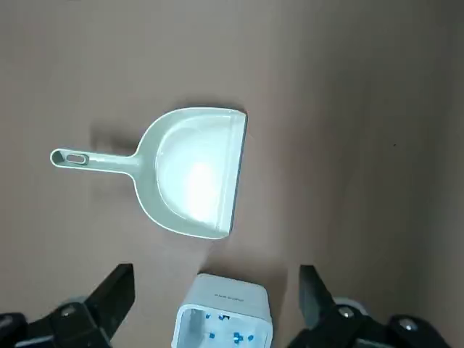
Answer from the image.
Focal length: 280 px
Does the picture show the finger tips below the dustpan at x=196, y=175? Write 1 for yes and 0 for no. 1
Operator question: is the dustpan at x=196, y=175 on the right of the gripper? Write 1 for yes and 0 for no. 0
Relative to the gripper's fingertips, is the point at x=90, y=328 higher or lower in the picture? lower
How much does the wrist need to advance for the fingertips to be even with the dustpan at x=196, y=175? 36.7 centimeters
